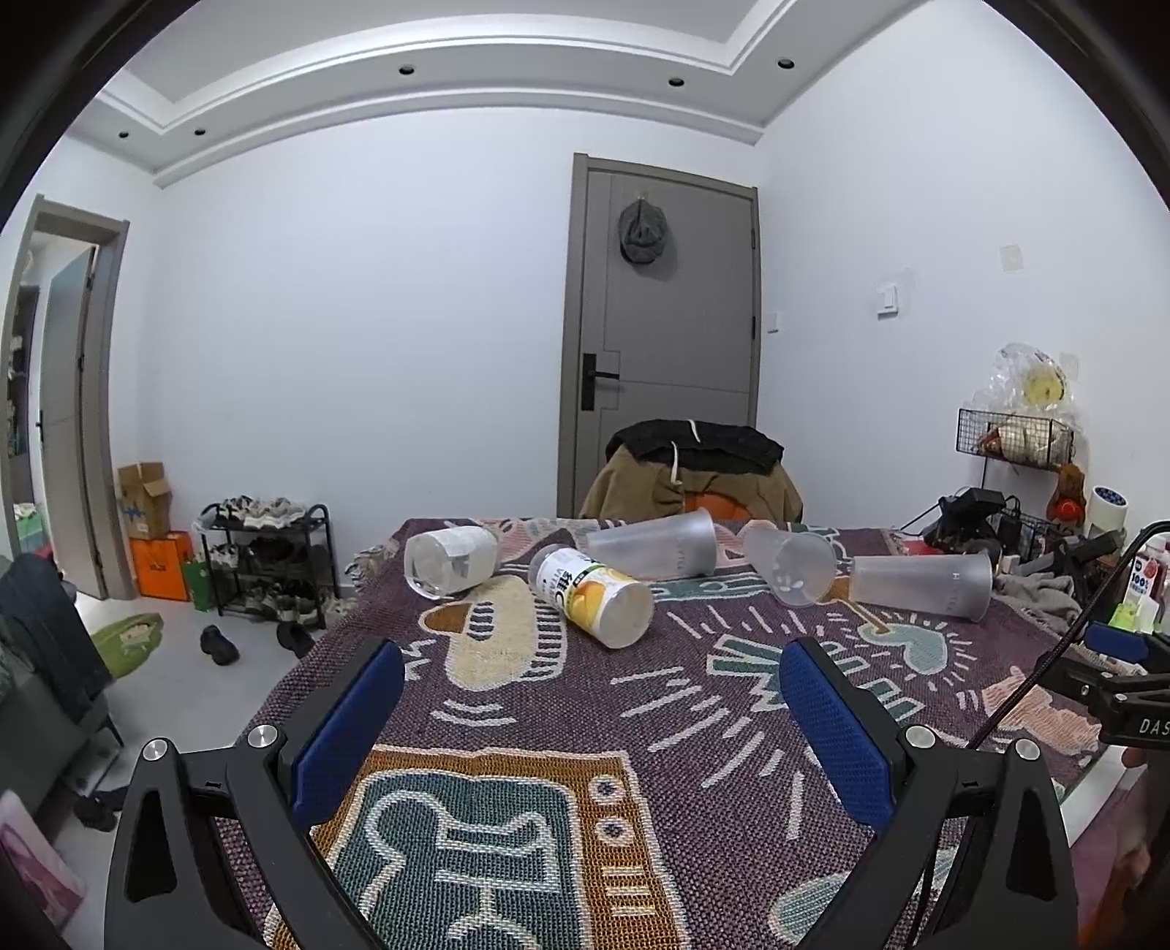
1. Put a dot at the midpoint of the white-labelled cup @ (x=448, y=560) and the tall frosted cup @ (x=922, y=578): is the tall frosted cup @ (x=922, y=578) to the dot's left or right?
Right
2. To drag a cursor across this photo from the white-labelled cup @ (x=448, y=560) to the tall frosted cup @ (x=922, y=578), which way would you move the mouse, right or left?
Right
